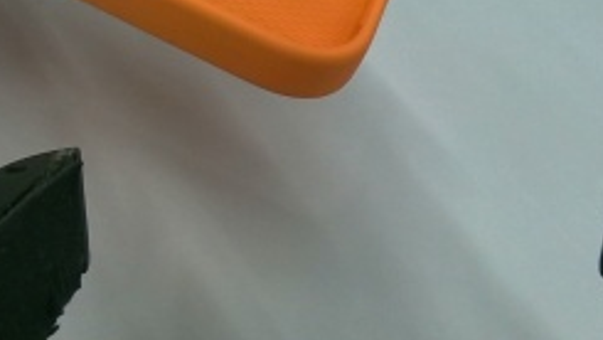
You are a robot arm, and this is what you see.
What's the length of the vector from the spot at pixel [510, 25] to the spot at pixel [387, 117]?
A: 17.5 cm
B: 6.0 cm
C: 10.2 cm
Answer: C
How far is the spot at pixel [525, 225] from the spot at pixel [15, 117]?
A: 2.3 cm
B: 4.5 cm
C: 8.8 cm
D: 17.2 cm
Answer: D
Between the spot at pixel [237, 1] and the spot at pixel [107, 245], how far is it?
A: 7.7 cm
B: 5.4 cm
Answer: A
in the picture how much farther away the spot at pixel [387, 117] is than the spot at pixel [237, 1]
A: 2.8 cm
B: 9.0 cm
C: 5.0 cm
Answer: B
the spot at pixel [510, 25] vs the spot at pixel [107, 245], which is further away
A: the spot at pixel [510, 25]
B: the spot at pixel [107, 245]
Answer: A
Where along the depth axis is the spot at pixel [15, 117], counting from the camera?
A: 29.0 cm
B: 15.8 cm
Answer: B
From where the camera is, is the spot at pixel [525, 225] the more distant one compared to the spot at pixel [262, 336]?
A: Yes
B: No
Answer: A
